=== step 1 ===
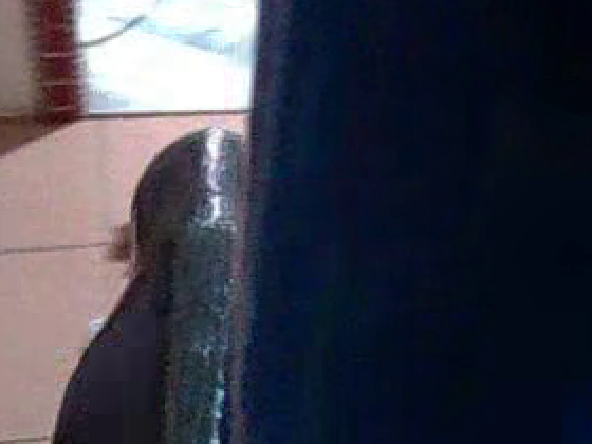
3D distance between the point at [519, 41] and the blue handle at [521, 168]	0.7 centimeters.
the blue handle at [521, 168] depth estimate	4.9 centimeters.
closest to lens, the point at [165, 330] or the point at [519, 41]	The point at [519, 41].
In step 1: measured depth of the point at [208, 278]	7.6 centimeters.
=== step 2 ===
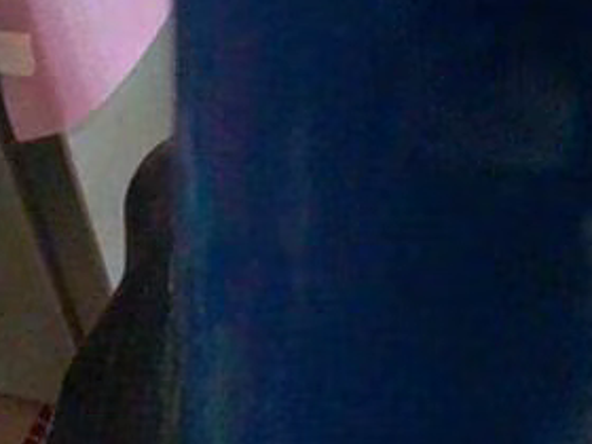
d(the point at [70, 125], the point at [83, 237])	12.3 centimeters.
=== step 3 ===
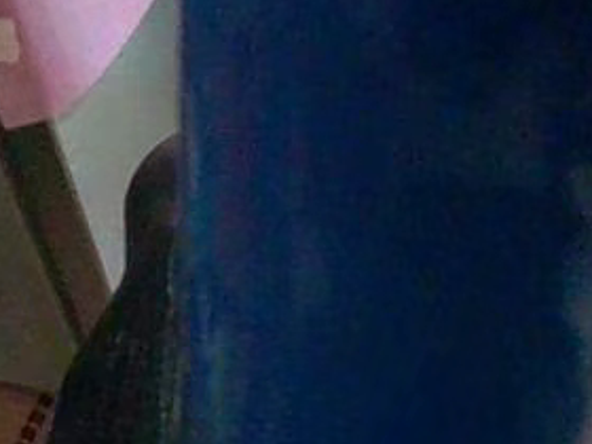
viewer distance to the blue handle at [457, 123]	5.0 centimeters.
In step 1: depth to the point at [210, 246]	7.9 centimeters.
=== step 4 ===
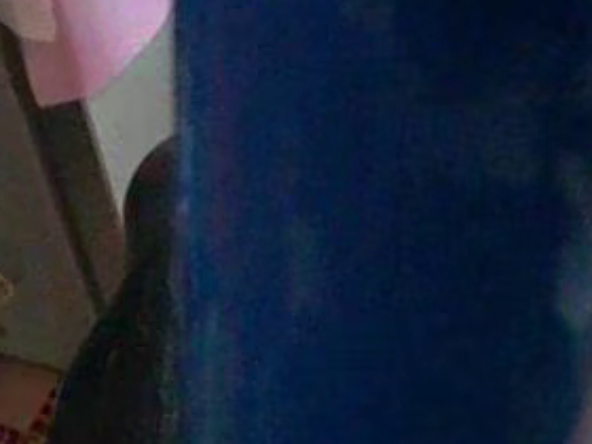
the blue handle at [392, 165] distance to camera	4.9 centimeters.
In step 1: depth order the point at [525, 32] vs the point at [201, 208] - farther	The point at [201, 208].
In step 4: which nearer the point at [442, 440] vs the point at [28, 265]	The point at [442, 440].
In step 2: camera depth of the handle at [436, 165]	5.0 centimeters.
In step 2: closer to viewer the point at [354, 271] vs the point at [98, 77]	The point at [354, 271].
